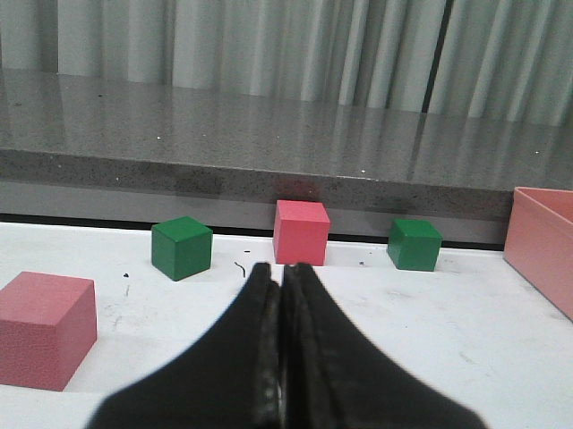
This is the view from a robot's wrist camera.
- the larger pink cube located at 43,326 or pixel 29,168 farther away: pixel 29,168
- lens-to-pixel 456,108 distance: 123 centimeters
- pixel 125,86 depth: 103 centimeters
- estimated depth of pixel 219,61: 115 centimeters
- pixel 29,168 ↔ the larger pink cube located at 43,326 distance: 29 centimeters
- distance from camera to pixel 271,213: 59 centimeters
